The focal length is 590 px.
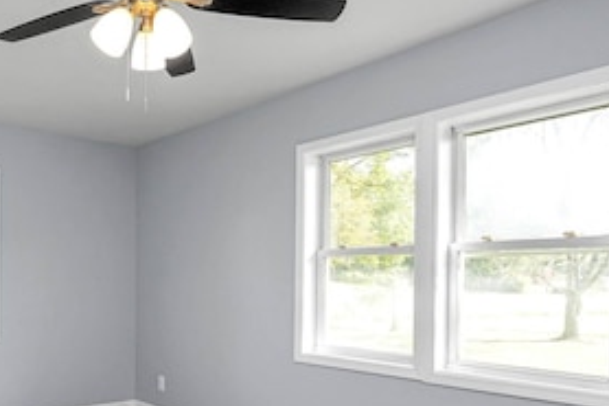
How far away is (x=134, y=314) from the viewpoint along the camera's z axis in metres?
5.44

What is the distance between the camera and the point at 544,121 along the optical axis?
3.35m

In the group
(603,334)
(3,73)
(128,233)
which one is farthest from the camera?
(128,233)

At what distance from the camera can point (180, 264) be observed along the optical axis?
5.02 m

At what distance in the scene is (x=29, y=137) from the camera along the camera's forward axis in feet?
15.8

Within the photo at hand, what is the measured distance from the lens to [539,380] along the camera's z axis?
10.3 feet

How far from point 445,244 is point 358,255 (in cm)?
62

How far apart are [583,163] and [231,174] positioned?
7.83 ft

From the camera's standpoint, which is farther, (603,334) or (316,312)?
(316,312)

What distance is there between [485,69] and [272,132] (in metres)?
1.52

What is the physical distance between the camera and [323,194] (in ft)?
13.9

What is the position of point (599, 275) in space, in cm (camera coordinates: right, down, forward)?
(129, 36, 308)

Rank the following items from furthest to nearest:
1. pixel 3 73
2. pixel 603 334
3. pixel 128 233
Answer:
pixel 128 233 > pixel 3 73 > pixel 603 334

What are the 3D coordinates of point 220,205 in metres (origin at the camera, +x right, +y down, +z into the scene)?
(-0.70, 0.02, 4.75)

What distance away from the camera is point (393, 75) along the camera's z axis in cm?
379

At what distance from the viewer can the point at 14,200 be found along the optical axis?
182 inches

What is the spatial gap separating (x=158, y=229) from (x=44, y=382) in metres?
1.73

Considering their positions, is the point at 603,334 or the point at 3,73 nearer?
the point at 603,334

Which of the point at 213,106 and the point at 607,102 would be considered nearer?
the point at 607,102

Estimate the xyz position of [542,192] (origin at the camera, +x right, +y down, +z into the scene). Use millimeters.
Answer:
(1110, -23, 3292)

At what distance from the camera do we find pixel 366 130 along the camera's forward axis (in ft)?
12.7

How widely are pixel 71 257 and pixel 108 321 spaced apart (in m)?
0.72

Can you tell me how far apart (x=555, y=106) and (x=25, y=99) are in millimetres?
3292
